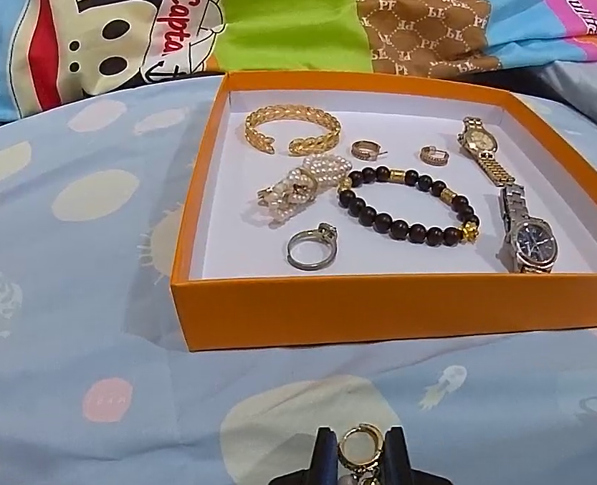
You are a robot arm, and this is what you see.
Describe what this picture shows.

A gripper holds a gold-colored hoop in front of an open box with bracelets, rings, pearls and two watches in it, all on a light blue patterned cloth with colorful printed fabric behind.

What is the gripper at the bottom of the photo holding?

A gold-colored ring or earring

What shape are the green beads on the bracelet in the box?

The beads on the bracelet are round, but they are dark, nearly black, with some gold-colored pieces, not green.

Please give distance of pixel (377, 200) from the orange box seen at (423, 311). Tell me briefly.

The straight-line distance between pixel (377, 200) and the orange box seen at (423, 311) is 0.090 m.

